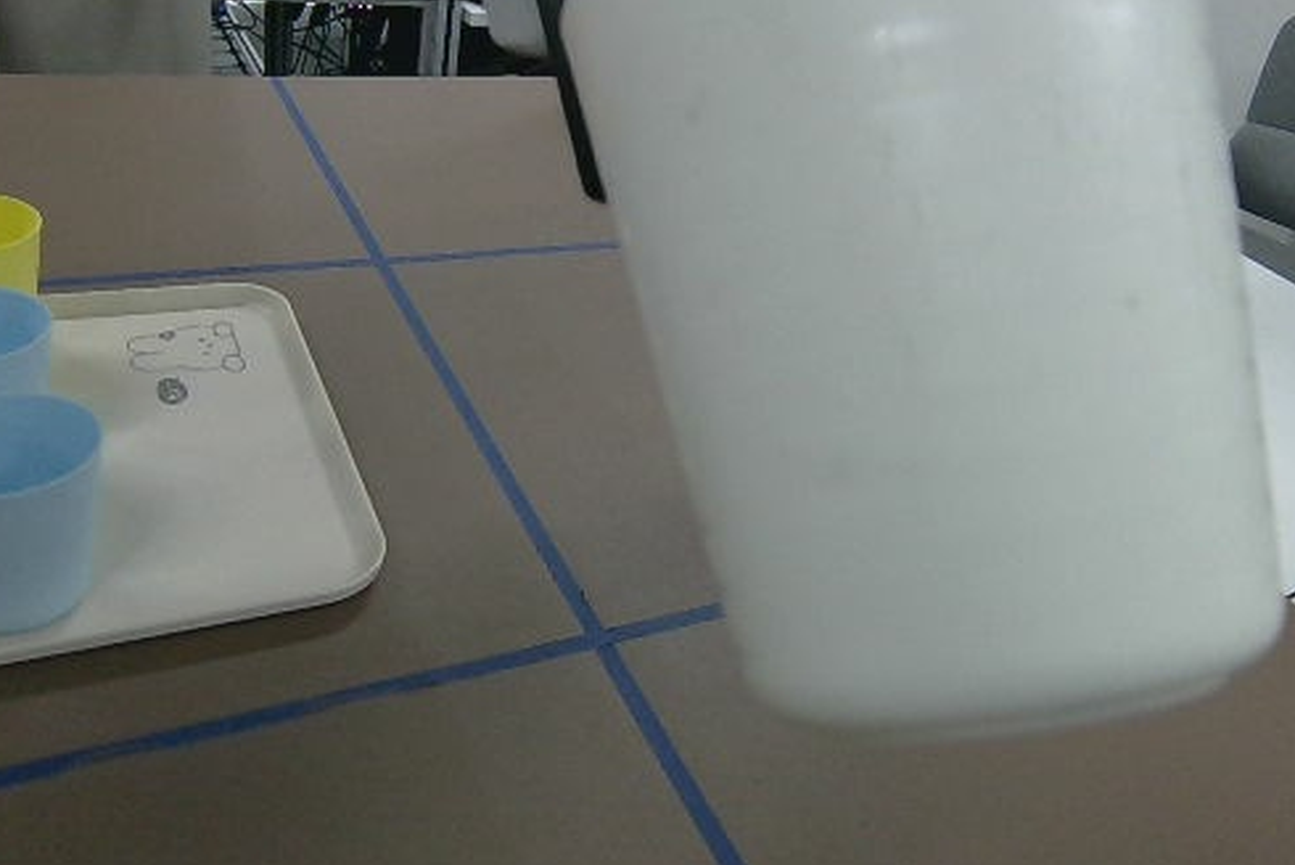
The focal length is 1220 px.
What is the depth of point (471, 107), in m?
1.224
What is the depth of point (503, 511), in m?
0.667
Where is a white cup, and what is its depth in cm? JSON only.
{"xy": [891, 70], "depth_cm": 18.4}
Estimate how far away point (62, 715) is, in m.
0.501
